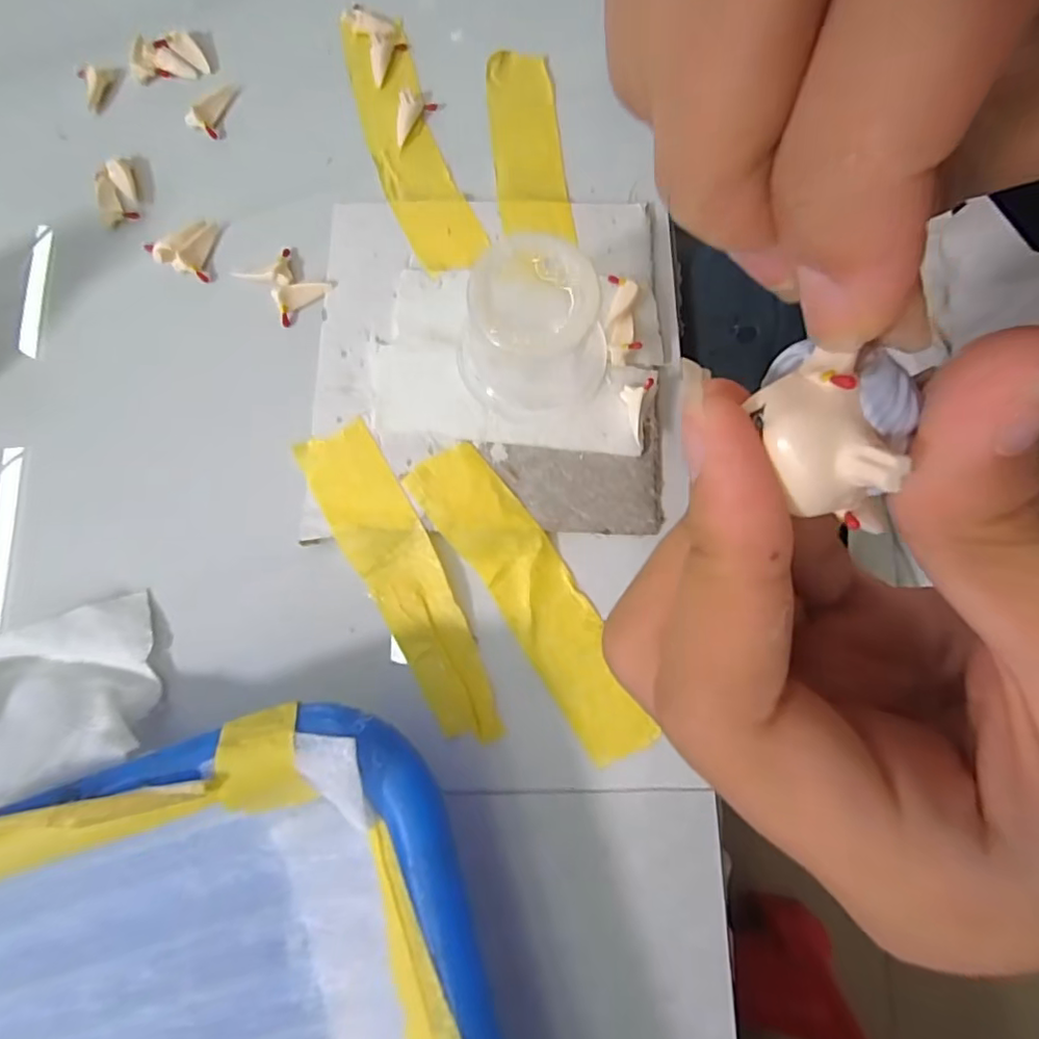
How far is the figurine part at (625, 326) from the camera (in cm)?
15.5
